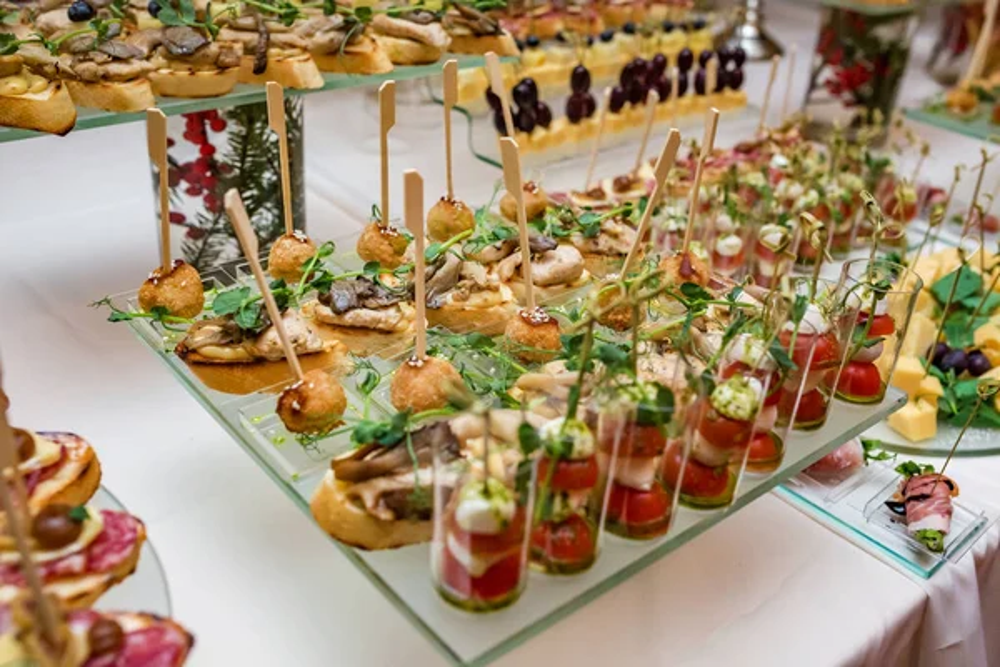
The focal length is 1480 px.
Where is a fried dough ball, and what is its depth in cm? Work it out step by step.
Pixel: (424, 384)
Edge pixels: (389, 396), (457, 372)
Apparent size = √((457 − 389)² + (396 − 372)²) = 72 px
True size ≈ 3.1 cm
Distance from the camera = focal length × true size ÷ apparent size = 1480 × 3.1 ÷ 72 = 63.7 cm
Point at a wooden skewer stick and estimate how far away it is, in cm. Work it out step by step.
Pixel: (259, 275)
Edge pixels: (229, 192), (300, 381)
Apparent size = √((300 − 229)² + (381 − 192)²) = 202 px
True size ≈ 7.7 cm
Distance from the camera = focal length × true size ÷ apparent size = 1480 × 7.7 ÷ 202 = 56.4 cm
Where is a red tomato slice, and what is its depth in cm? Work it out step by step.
Pixel: (485, 581)
Edge pixels: (442, 577), (519, 579)
Apparent size = √((519 − 442)² + (579 − 577)²) = 77 px
True size ≈ 2.8 cm
Distance from the camera = focal length × true size ÷ apparent size = 1480 × 2.8 ÷ 77 = 53.8 cm
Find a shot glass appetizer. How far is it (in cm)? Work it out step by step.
Pixel: (874, 325)
Edge pixels: (860, 402), (885, 260)
Apparent size = √((885 − 860)² + (402 − 260)²) = 144 px
True size ≈ 6.6 cm
Distance from the camera = focal length × true size ÷ apparent size = 1480 × 6.6 ÷ 144 = 67.8 cm
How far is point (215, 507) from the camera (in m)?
0.682
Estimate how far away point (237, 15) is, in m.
0.843
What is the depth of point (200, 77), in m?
0.782
